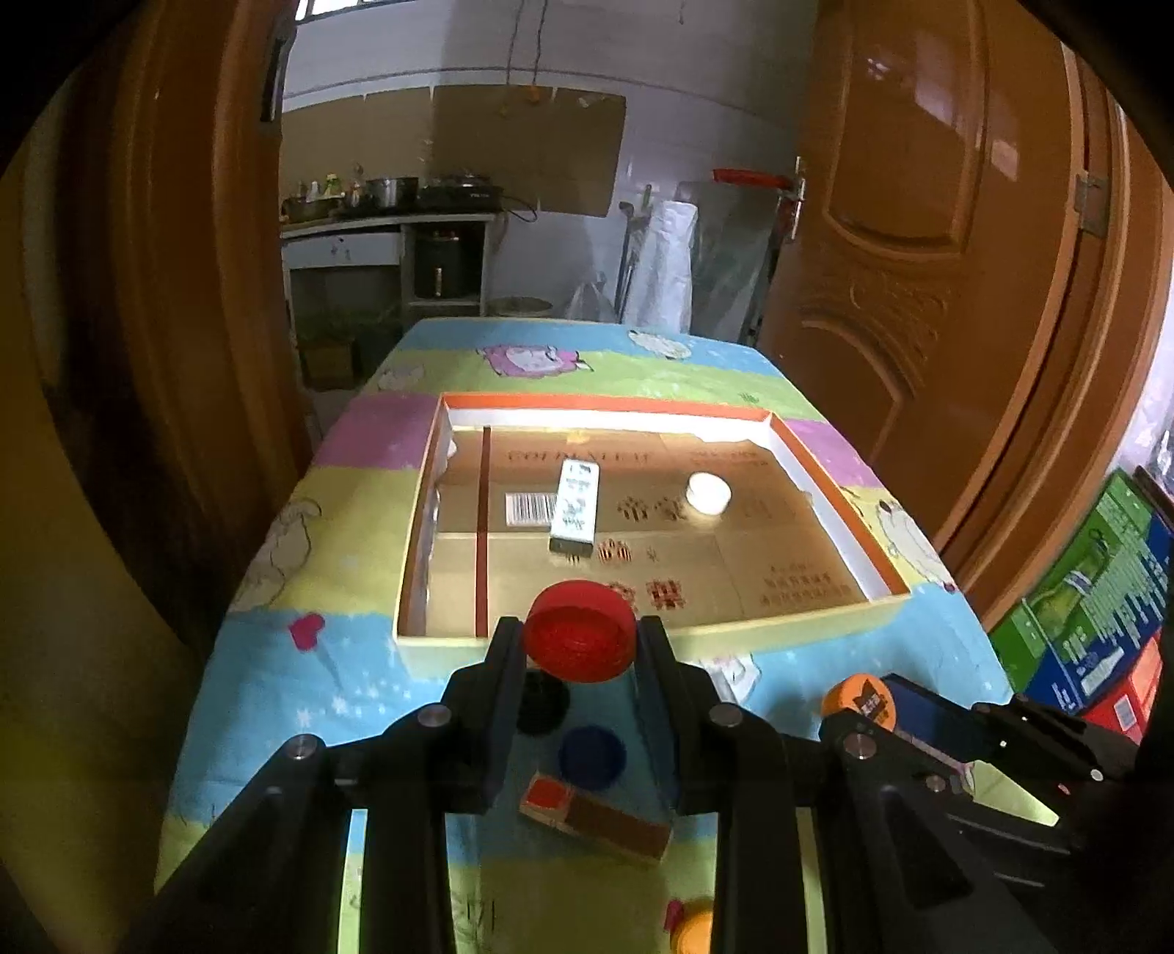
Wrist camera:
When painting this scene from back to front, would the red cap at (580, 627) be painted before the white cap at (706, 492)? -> no
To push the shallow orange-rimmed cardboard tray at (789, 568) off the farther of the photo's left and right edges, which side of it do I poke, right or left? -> right
